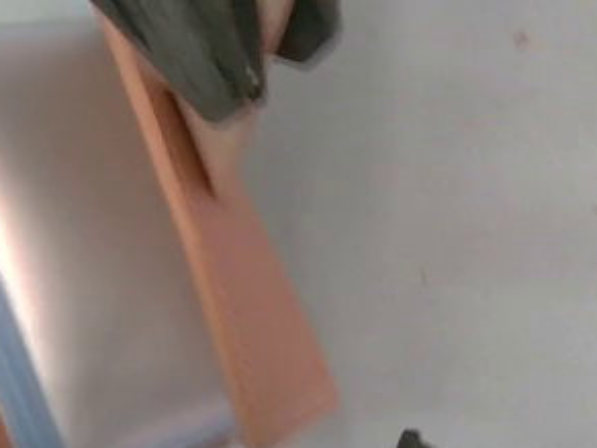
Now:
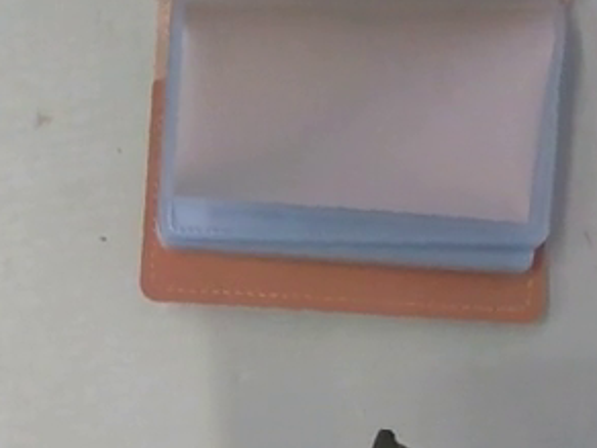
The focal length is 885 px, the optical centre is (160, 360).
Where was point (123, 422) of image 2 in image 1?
out of view
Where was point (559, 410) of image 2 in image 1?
[369, 426]
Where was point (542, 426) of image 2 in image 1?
[353, 439]
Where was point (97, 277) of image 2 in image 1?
out of view
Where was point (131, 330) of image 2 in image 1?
out of view
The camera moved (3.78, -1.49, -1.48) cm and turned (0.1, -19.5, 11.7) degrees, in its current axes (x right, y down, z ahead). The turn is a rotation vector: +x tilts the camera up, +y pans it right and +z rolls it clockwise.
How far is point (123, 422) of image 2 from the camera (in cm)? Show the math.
Match in image 1: out of view, so can't triangulate
Estimated depth ≈ 24.7 cm
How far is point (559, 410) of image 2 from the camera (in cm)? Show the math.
Match in image 1: (369, 426)
Lens distortion: small
Corrected for the turn = (369, 426) rotated by (-0.1, 19.5, -11.7) degrees = (739, 353)
Parallax in x = 739 - 559 = 180 px
Pixels from centre = 739 - 160 = 579 px
Depth = (focal length * move right - pixels from centre * move ahead) / parallax = (885 * 3.78 - 579 * (-1.48)) / 180 = (3345.3 - (-856.92)) / 180 = 4202.22 / 180 = 23.3 cm
